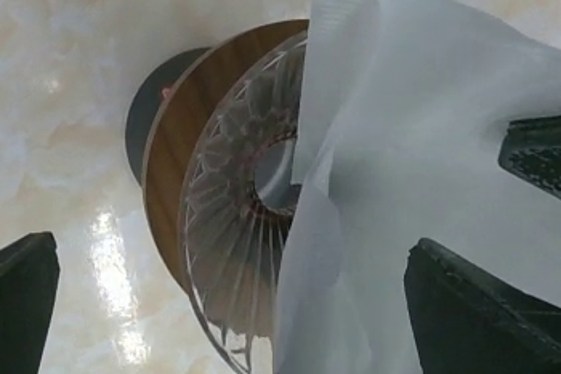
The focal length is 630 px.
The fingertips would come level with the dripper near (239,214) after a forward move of 29 mm.
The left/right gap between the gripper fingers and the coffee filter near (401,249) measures 41 mm to the right.
